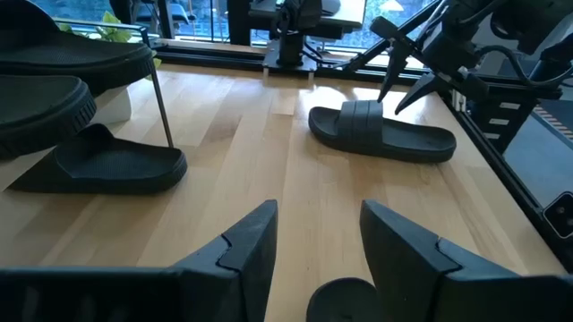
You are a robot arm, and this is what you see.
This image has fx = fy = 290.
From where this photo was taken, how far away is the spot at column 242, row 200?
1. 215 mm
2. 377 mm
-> 2
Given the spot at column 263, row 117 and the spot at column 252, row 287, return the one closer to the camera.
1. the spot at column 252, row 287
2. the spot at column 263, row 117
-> 1
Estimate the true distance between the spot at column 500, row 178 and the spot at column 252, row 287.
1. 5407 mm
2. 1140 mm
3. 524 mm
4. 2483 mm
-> 3
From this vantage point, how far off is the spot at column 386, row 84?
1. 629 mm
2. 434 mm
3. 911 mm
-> 2
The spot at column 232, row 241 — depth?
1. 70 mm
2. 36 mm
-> 1
